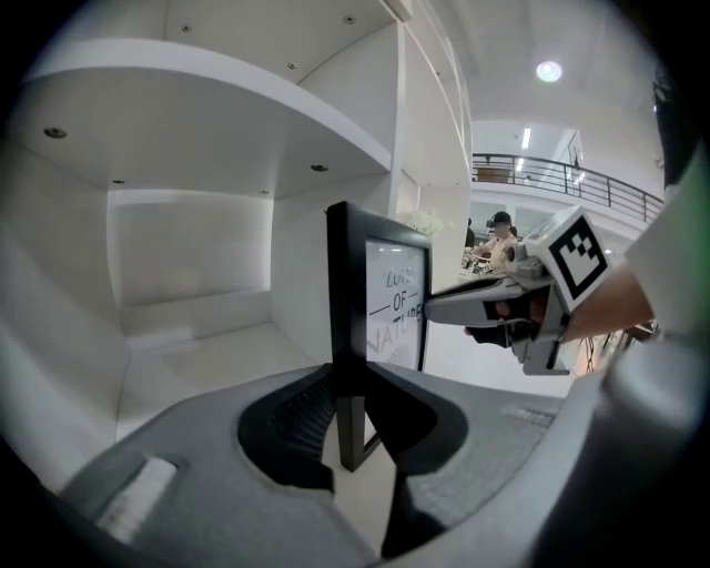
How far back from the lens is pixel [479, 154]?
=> 123.8 inches.
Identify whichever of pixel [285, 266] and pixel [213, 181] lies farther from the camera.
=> Pixel [285, 266].
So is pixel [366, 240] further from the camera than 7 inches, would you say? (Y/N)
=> N.
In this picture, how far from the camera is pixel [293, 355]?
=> 9.0 inches.
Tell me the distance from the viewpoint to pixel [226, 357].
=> 7.8 inches.
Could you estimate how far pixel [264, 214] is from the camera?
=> 10.8 inches.
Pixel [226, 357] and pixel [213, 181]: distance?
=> 9.2 inches.
